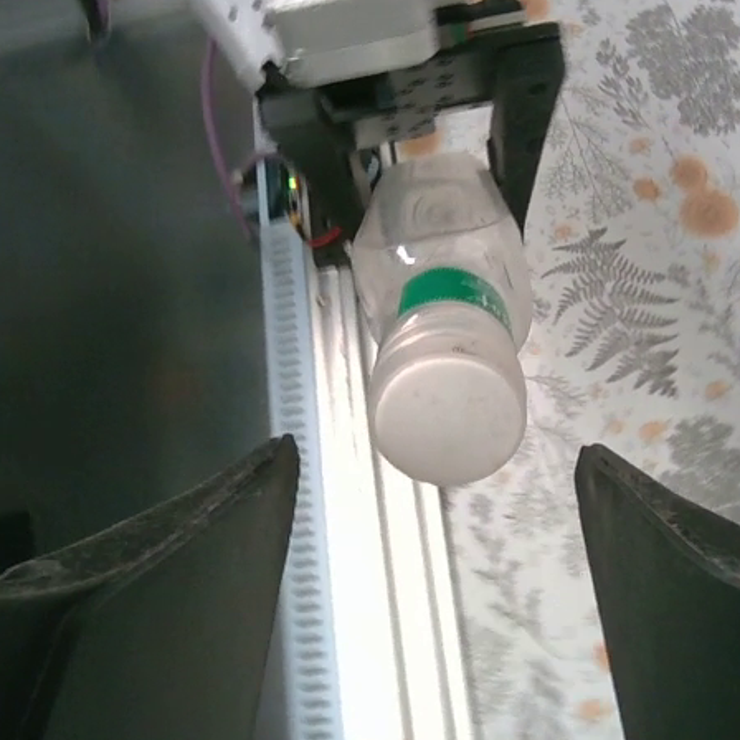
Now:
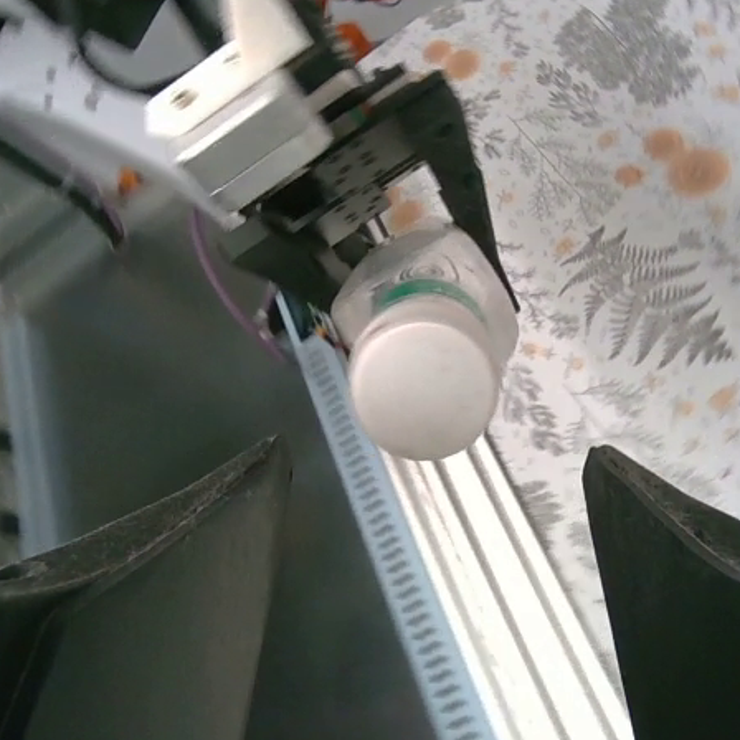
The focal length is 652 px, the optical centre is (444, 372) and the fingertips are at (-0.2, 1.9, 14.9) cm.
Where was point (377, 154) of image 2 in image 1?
[454, 80]
